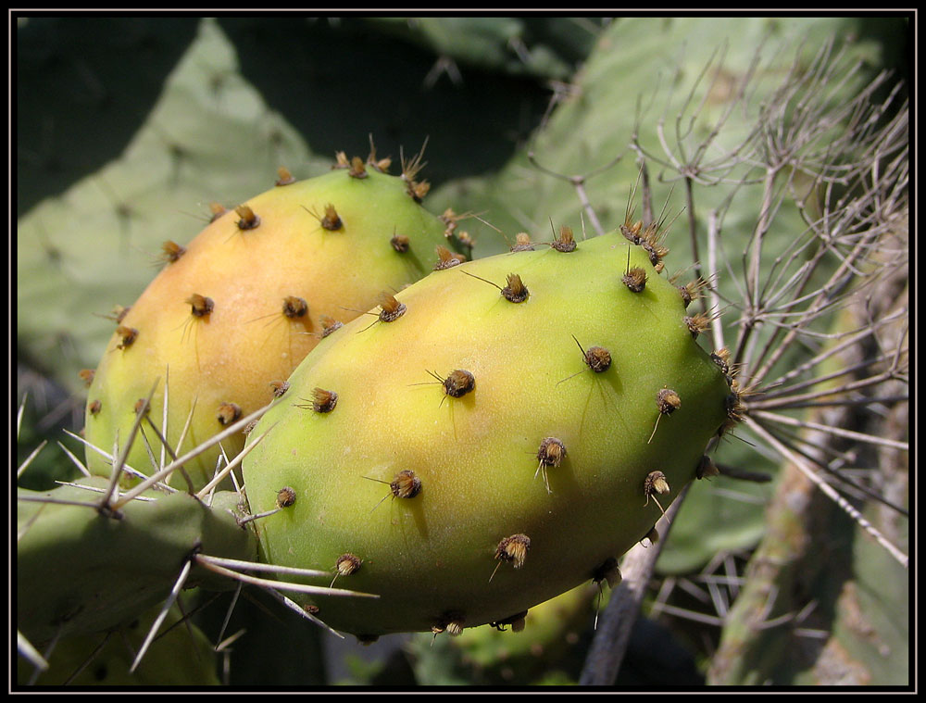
Prompt: how long is the prickly pear fruit at (488,436) actually, not in the image
(Unit: centimeters)
Response: 6.8 cm.

Prompt: Measure the width of the prickly pear fruit at (488,436) from the image. (Unit: centimeters)
Response: 4.6 cm.

Prompt: Work out how far the prickly pear fruit at (488,436) is from the camera's viewpoint. (Unit: centimeters)
Response: 16.0 cm.

